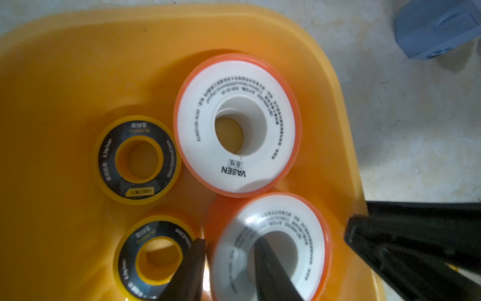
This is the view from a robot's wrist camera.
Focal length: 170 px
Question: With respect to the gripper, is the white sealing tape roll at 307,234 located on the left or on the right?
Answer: Right.

